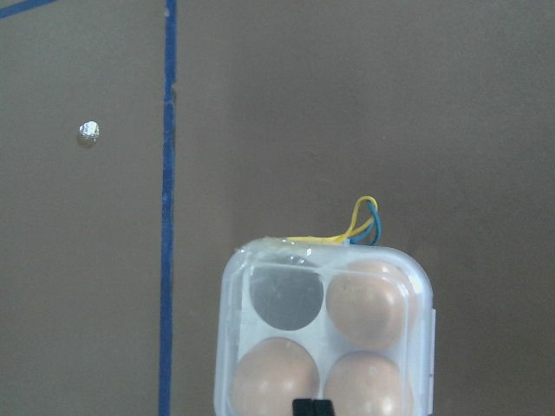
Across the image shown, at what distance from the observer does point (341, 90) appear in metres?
0.253

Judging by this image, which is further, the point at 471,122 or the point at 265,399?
the point at 471,122

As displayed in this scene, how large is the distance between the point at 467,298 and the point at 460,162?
76 millimetres

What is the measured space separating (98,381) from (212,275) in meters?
0.128

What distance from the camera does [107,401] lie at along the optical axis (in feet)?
0.978

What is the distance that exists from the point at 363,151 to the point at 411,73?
5.4 cm

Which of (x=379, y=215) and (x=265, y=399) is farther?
(x=379, y=215)

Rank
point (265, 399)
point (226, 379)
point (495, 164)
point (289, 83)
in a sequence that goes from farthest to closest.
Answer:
point (289, 83) > point (495, 164) > point (226, 379) > point (265, 399)

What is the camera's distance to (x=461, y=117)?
0.748 ft

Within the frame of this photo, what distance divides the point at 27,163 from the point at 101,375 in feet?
0.624

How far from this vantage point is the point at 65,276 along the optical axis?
0.321 m

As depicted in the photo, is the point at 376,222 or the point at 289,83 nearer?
the point at 376,222

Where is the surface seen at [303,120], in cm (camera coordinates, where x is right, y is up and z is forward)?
(1.6, 5.6, 26.1)

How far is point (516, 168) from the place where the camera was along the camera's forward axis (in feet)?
0.711

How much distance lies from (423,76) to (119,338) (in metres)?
0.276

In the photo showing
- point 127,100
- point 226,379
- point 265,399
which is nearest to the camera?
point 265,399

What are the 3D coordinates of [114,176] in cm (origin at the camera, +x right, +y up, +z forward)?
(-12.8, 2.4, 31.1)

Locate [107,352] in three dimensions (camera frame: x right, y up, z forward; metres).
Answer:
(-0.129, -0.110, 0.302)

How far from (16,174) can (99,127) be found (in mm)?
97

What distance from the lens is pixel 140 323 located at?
293mm

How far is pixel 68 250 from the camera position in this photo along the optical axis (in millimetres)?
322

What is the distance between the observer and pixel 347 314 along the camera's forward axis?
0.183 m

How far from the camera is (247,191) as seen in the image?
0.270 metres
